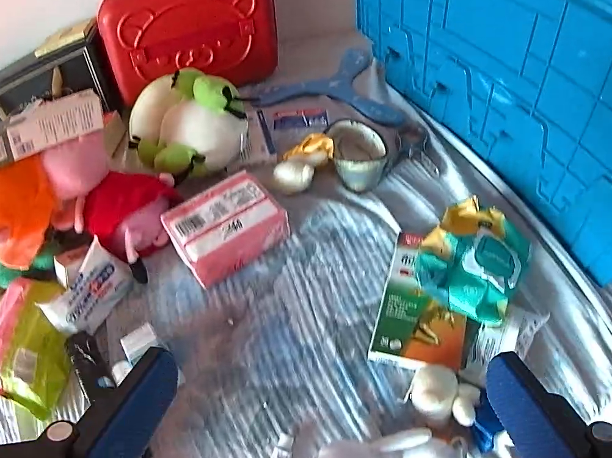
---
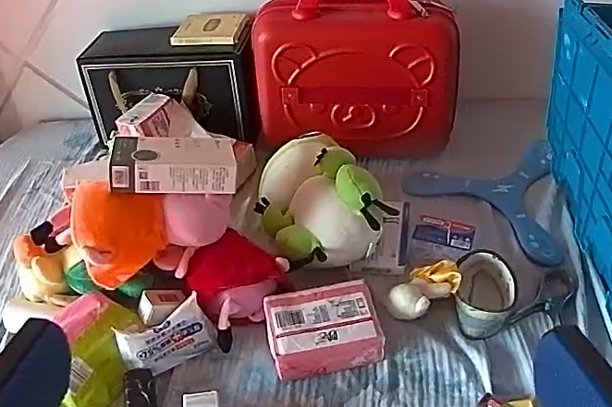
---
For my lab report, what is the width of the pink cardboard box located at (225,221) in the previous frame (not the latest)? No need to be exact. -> Close to 12 cm.
